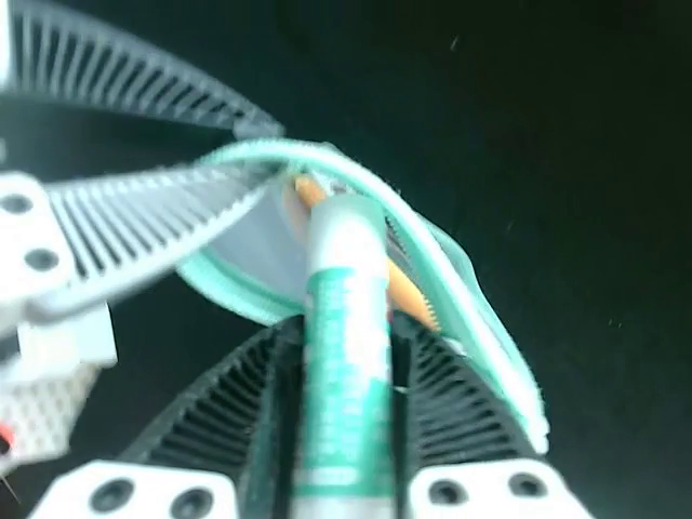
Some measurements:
Question: Which lies at the greater depth: the spot at <355, 341> or the spot at <505, 155>?
Answer: the spot at <505, 155>

Question: Estimate depth: the spot at <38, 466>. Use mm. No need to be exact.
Answer: 281 mm

Question: If you measured straight from the spot at <505, 155> to the spot at <236, 63> with a ruler, what would you get (mm)? No need to be exact.
Answer: 203 mm

Question: Range to the spot at <324, 25> (mm)? No need to be exact.
Answer: 362 mm

Question: For this image, determine the depth of the spot at <236, 63>. Use mm. No need to be exact.
Answer: 352 mm

Question: Depth reading at the spot at <593, 62> (mm)? No need to be exact.
Answer: 367 mm

Question: Depth reading at the spot at <673, 159> (mm)? No need to be exact.
Answer: 352 mm

